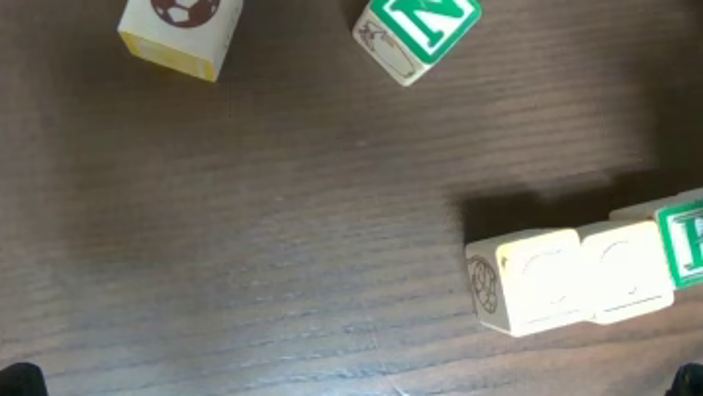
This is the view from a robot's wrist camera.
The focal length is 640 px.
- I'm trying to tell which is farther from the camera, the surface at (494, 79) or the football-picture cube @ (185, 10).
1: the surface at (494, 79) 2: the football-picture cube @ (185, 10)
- 1
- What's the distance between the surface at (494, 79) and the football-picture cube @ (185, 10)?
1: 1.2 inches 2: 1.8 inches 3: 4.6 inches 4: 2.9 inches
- 3
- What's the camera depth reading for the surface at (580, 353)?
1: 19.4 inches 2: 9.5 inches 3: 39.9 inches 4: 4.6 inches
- 2
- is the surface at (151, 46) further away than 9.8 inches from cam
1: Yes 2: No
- 2
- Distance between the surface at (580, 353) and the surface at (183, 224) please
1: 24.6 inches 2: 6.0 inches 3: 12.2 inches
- 2
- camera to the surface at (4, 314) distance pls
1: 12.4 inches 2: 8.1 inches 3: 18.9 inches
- 2
